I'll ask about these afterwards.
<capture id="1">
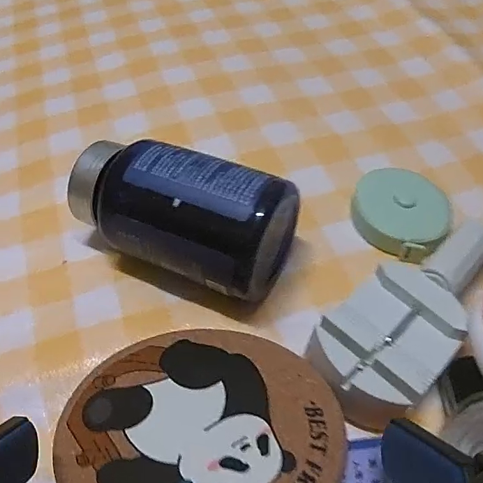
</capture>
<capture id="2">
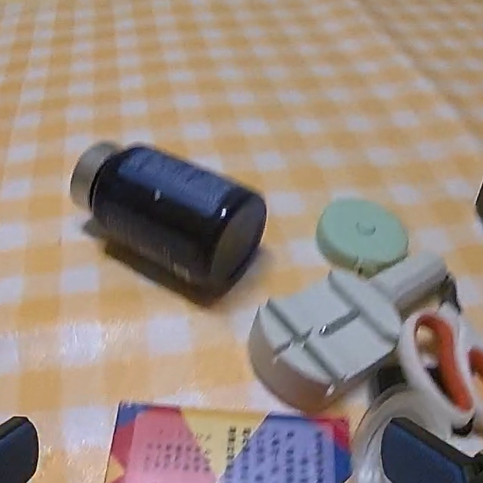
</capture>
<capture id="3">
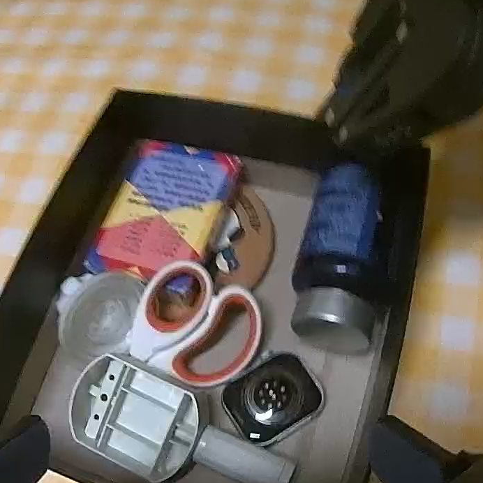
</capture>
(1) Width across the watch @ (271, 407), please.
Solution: 4.4 cm
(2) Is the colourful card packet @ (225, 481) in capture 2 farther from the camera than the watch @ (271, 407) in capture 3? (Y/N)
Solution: N
